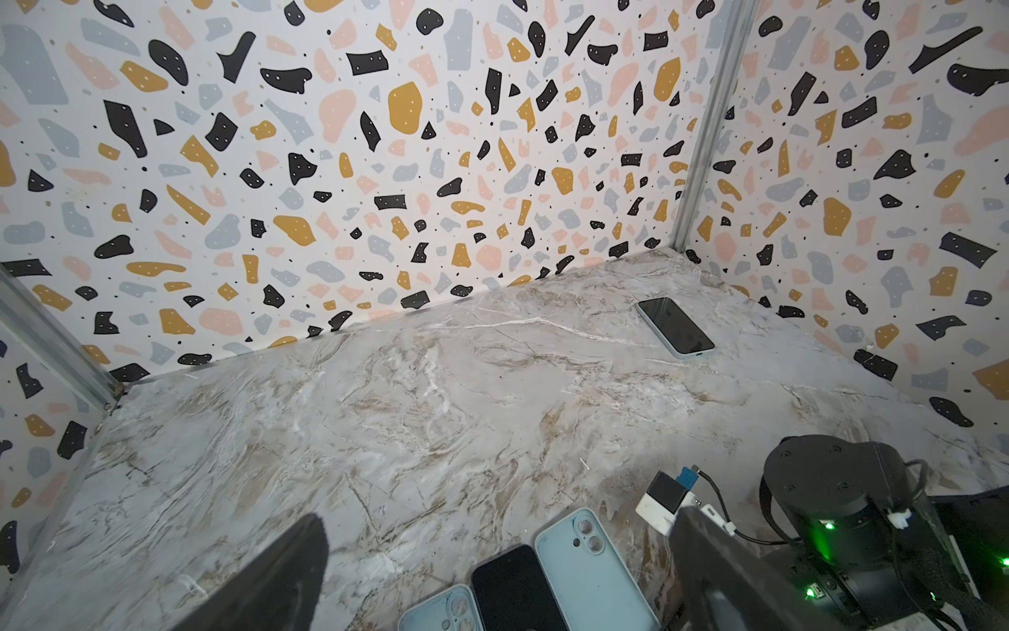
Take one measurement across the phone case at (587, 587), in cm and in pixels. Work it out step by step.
Actual size ≈ 7.8 cm
Edge pixels: (559, 604), (625, 565)
Size in the image = √((625 - 559)² + (604 - 565)²) = 77 px
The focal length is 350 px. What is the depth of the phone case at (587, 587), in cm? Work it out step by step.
Distance = focal length × actual size / size in the image = 350 × 7.8 / 77 = 35.5 cm
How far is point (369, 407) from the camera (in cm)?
53.6
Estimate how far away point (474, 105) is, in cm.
58.7
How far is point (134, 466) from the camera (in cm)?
47.8
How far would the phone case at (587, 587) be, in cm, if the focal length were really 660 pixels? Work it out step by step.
Distance = focal length × actual size / size in the image = 660 × 7.8 / 77 = 66.9 cm
